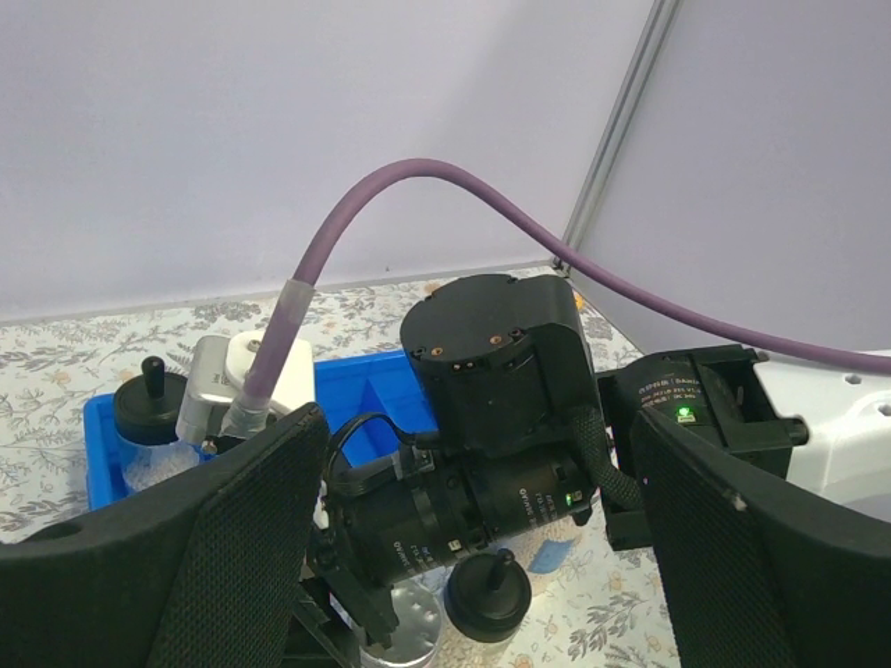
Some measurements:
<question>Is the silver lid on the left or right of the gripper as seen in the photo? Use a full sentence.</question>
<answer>To center on the silver lid, the arm must translate left.</answer>
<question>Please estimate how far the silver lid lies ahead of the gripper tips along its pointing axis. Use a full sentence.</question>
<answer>The forward offset of the silver lid from the gripper's fingertips along the gripper's pointing direction is 0.4 inches.</answer>
